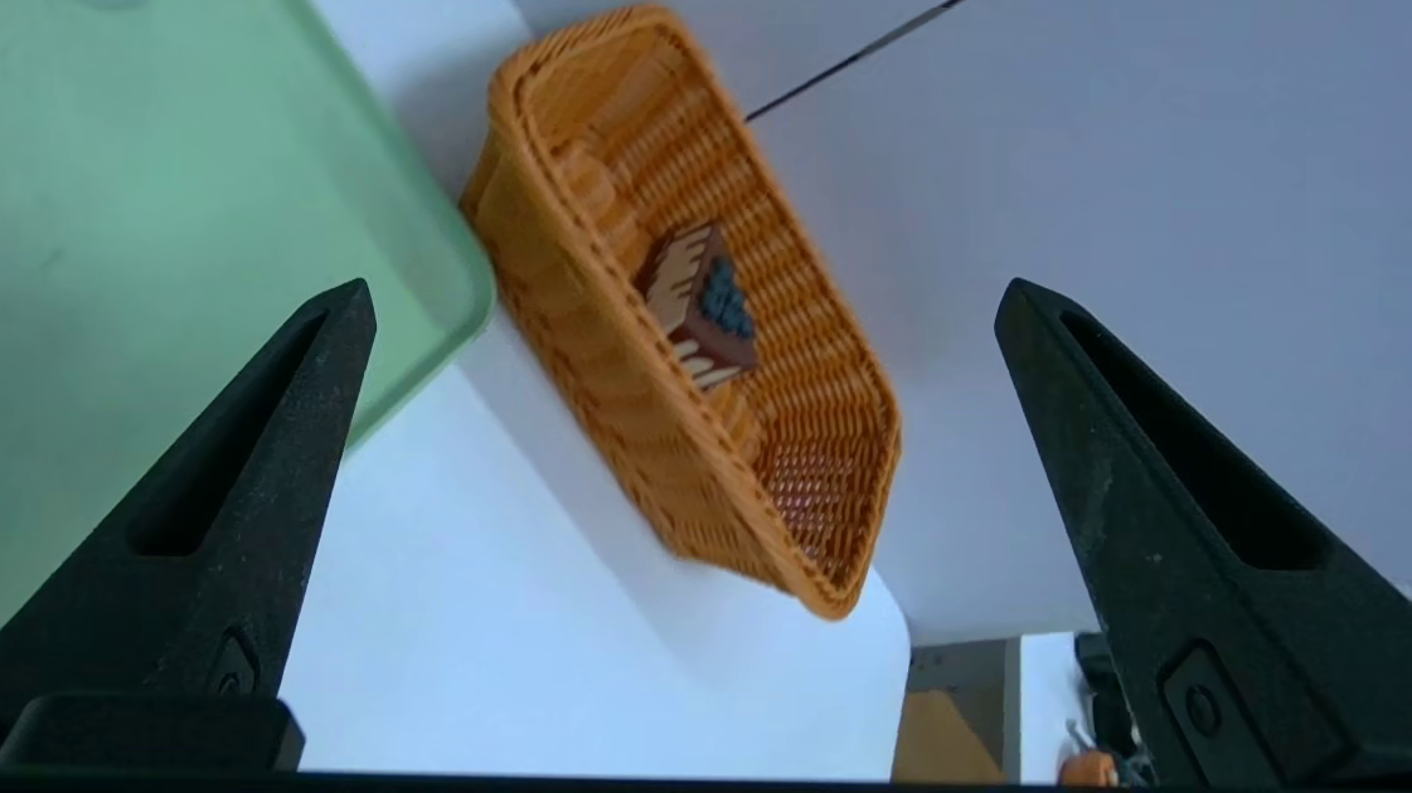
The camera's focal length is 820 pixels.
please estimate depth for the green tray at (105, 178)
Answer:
27 cm
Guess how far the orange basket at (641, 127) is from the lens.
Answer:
48 cm
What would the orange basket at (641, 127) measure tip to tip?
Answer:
29 cm
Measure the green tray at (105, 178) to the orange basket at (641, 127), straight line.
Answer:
29 cm
